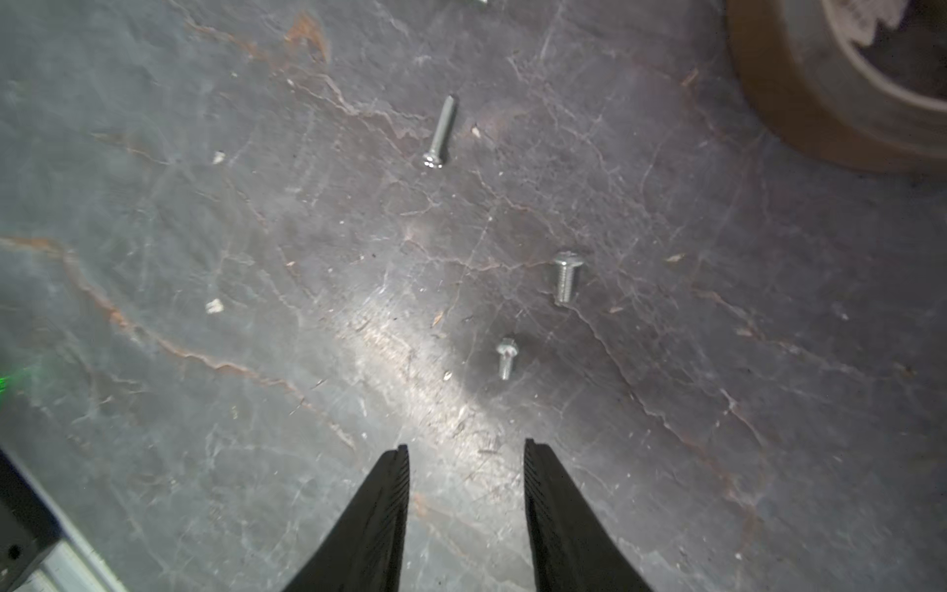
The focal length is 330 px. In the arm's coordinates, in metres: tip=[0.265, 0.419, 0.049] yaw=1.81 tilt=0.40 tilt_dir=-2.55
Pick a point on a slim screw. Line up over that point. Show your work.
Slim screw: pixel (508, 350)
Spot straight below the gripper: (481, 416)
Gap right in the picture ≈ 0.010 m
Gap up in the picture ≈ 0.025 m
Picture right, in the arm's axes = (cos(yaw), sin(yaw)) = (cos(1.81), sin(1.81)) = (-0.237, 0.972)
Picture up, in the arm's axes = (-sin(yaw), cos(yaw)) = (-0.972, -0.237)
Move = gap right × picture right + gap up × picture up = 0.010 × (-0.237, 0.972) + 0.025 × (-0.972, -0.237) = (-0.027, 0.004) m
New position = tip + move = (0.265, 0.419) + (-0.027, 0.004) = (0.238, 0.423) m
Distance to move = √((-0.027)² + 0.004²) = 0.027 m
Lined up to begin with (within 0.02 m)? 0.027 ≥ 0.02, so no
